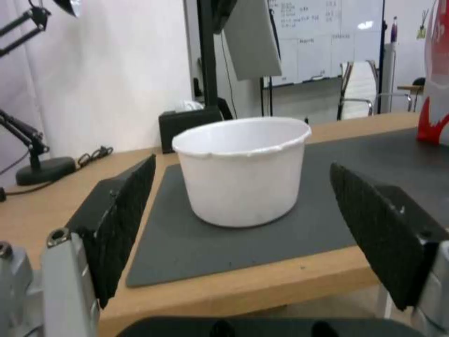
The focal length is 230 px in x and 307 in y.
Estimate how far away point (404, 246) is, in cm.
7.7
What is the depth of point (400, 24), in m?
3.061
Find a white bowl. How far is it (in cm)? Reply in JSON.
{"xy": [242, 164], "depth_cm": 29.1}
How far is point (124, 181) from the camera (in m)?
0.101
